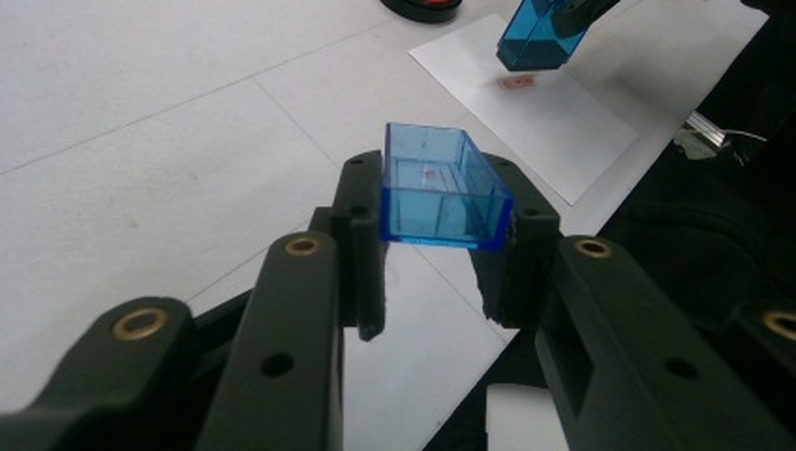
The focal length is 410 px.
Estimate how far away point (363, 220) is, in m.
0.083
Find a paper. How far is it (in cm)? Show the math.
Location: (567, 136)
Edges: (456, 31), (604, 170)
Size in pixels = sqrt((604 - 456)^2 + (170 - 31)^2) = 203 px
True size ≈ 14.7 cm
Depth = focal length * true size / size in pixels = 410 * 14.7 / 203 = 29.7 cm
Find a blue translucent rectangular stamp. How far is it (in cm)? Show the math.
Location: (445, 196)
Edges: (383, 181), (509, 192)
Size in pixels = sqrt((509 - 383)^2 + (192 - 181)^2) = 126 px
True size ≈ 2.9 cm
Depth = focal length * true size / size in pixels = 410 * 2.9 / 126 = 9.4 cm
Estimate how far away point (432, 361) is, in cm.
18.1
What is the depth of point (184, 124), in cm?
20.4
